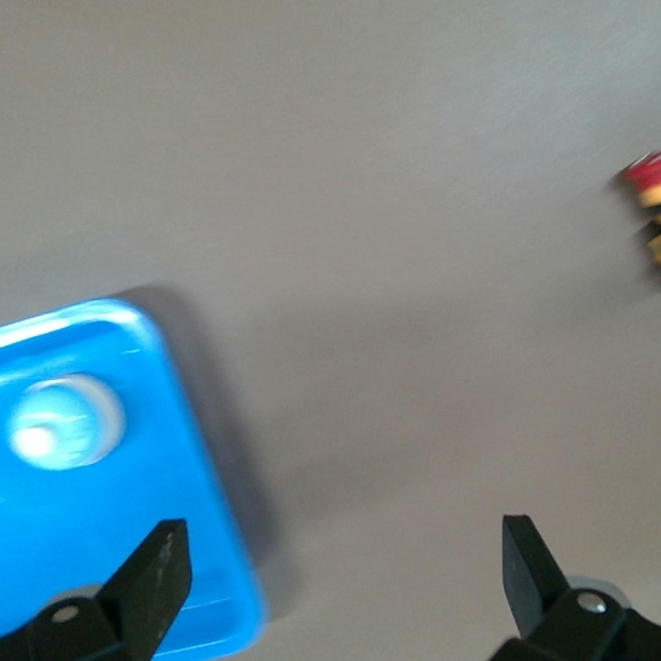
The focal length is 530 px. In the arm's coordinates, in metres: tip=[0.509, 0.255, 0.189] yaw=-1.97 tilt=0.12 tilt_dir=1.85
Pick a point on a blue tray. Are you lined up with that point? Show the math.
Blue tray: pixel (29, 533)
Where the gripper would land: (389, 366)
Error right in the picture ≈ -0.270 m
Error up in the picture ≈ -0.129 m
Picture right, in the arm's axes = (cos(yaw), sin(yaw)) = (cos(-1.97), sin(-1.97)) = (-0.389, -0.921)
Picture up, in the arm's axes = (-sin(yaw), cos(yaw)) = (0.921, -0.389)
Move = error right · picture right + error up · picture up = -0.270 · (-0.389, -0.921) + (-0.129) · (0.921, -0.389) = (-0.014, 0.299) m
Goal = tip + move = (0.509, 0.255) + (-0.014, 0.299) = (0.495, 0.554) m
Distance to move = √((-0.014)² + 0.299²) = 0.299 m
Lined up (within 0.02 m)? 0.299 ≥ 0.02, so no
